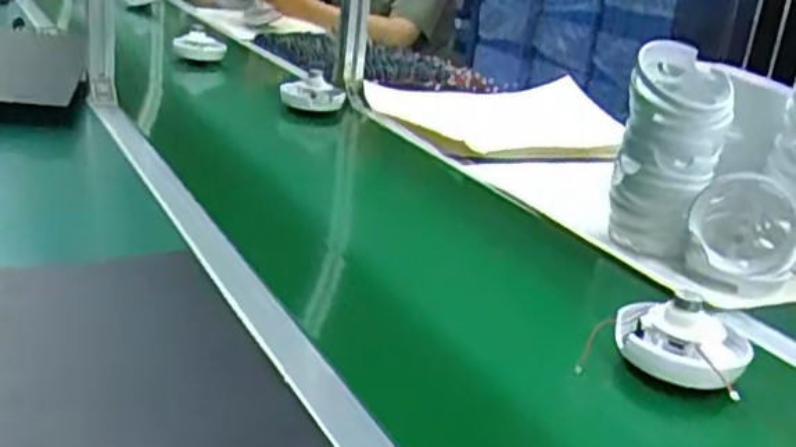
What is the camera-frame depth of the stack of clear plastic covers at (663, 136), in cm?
101.5
